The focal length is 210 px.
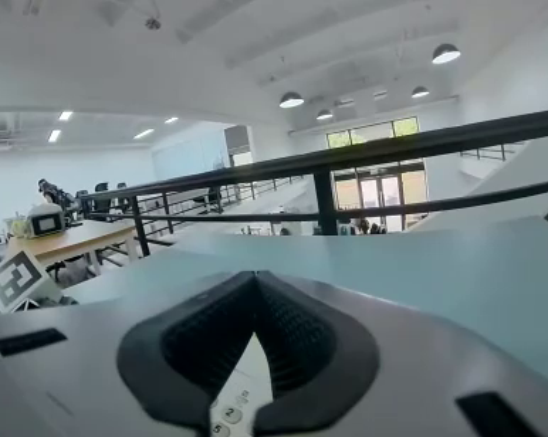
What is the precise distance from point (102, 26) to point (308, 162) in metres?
4.113

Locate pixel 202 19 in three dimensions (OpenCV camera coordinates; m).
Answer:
(-1.276, -3.467, 2.601)

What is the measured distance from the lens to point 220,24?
288.5 centimetres

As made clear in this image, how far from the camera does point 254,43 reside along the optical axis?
11.965ft

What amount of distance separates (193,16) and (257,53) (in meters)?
1.775

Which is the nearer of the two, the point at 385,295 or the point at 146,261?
the point at 385,295

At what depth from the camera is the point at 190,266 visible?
2.076ft

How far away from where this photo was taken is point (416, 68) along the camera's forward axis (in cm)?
443.0

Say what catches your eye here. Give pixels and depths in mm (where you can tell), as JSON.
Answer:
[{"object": "black railing", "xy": [403, 155], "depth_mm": 599}, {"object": "keypad", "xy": [232, 420]}]

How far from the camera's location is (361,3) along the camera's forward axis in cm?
248.2

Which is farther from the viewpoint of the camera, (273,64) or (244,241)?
(273,64)

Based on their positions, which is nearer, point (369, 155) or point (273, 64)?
point (369, 155)

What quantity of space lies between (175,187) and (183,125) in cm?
532.7

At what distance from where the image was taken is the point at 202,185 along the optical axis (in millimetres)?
1024

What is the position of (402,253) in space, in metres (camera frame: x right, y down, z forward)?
(0.309, 0.095, 0.494)

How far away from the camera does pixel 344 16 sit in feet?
9.327

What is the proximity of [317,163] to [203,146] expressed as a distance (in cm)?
555.9

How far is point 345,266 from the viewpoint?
50.3 centimetres
